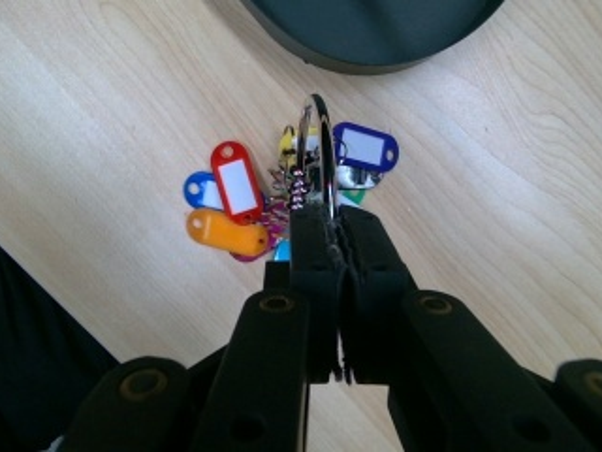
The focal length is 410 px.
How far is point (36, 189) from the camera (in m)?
0.232
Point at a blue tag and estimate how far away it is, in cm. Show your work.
Pixel: (367, 149)
Opposite edges: (361, 166), (369, 128)
Size in the image = √((369 − 361)² + (166 − 128)²) = 39 px
True size ≈ 2.2 cm
Depth = focal length × true size ÷ size in the image = 410 × 2.2 ÷ 39 = 23.1 cm
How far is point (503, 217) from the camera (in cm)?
24.4
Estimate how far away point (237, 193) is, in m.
0.221
